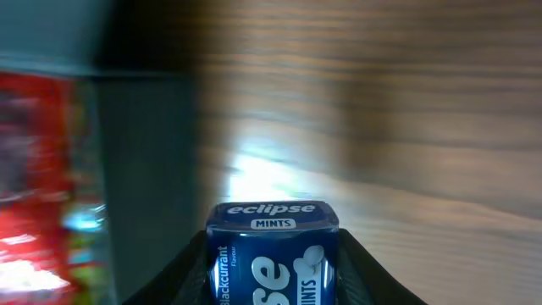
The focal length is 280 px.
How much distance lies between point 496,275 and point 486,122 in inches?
3.54

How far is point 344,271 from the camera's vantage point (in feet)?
0.223

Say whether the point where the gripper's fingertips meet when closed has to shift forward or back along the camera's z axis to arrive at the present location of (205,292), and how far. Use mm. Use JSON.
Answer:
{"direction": "back", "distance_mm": 17}

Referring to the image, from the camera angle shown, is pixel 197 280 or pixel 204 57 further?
pixel 204 57

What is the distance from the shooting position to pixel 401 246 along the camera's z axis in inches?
6.56

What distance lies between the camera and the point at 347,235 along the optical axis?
0.077 meters

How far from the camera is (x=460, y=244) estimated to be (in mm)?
156

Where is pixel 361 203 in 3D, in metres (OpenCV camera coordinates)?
(0.056, 0.032, 0.167)

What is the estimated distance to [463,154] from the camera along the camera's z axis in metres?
0.144

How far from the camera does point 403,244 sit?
166mm

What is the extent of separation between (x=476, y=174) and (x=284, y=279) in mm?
129

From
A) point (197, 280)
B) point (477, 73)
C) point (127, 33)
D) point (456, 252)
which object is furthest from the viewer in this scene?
point (127, 33)

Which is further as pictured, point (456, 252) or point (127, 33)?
point (127, 33)

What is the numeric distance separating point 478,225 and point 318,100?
0.113 m

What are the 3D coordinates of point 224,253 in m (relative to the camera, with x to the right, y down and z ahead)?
(-0.012, 0.028, 0.074)

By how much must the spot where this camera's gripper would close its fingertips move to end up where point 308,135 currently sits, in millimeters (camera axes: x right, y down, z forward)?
(24, -44, 70)

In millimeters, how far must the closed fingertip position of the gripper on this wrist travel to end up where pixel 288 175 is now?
84

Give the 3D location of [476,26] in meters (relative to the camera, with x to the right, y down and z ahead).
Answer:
(0.098, -0.059, 0.128)

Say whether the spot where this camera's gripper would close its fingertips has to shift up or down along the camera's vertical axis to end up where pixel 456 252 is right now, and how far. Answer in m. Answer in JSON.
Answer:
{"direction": "down", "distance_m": 0.024}

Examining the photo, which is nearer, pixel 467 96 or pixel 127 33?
pixel 467 96

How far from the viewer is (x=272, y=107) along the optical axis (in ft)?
0.545

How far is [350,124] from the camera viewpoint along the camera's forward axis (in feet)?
0.512

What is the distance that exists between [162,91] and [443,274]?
0.209m

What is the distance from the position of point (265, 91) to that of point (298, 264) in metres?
0.113

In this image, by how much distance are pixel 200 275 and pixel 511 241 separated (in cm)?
17.0

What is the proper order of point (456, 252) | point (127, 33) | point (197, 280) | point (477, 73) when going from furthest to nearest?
point (127, 33)
point (456, 252)
point (477, 73)
point (197, 280)

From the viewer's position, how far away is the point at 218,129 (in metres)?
0.180
